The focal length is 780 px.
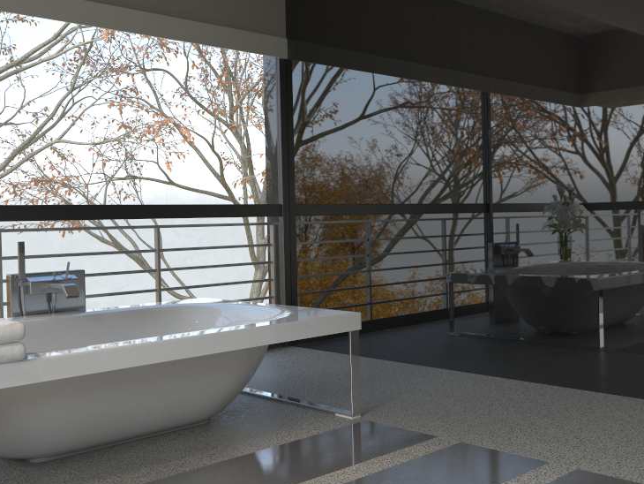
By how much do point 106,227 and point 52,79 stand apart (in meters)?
1.93

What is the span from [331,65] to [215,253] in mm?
2547

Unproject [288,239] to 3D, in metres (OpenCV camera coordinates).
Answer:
(-0.26, -0.02, 5.95)

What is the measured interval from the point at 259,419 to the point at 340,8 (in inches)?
120

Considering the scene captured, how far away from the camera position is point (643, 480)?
2772mm

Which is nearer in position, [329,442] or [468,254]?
[329,442]

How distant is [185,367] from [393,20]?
2844 mm

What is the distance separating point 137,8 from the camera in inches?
199

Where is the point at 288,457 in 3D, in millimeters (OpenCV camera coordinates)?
(-133, 867, 3186)

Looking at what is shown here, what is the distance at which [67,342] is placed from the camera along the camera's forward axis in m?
3.95

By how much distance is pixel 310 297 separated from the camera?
19.1ft

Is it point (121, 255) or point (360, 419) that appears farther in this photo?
point (121, 255)

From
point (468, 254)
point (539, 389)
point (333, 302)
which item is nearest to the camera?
point (539, 389)

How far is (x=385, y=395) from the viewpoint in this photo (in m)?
4.24

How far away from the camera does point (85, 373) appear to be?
283 cm

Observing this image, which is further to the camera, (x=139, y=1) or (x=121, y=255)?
(x=121, y=255)

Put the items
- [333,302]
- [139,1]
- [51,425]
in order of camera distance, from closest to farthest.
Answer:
[51,425], [139,1], [333,302]

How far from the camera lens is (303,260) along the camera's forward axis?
585cm

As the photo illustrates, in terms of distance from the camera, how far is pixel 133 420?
334cm

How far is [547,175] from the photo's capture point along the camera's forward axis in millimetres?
4317

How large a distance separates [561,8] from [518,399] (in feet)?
6.95

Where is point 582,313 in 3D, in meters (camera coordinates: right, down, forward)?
(1.41, 0.38, 4.19)

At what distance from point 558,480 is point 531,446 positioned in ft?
1.40
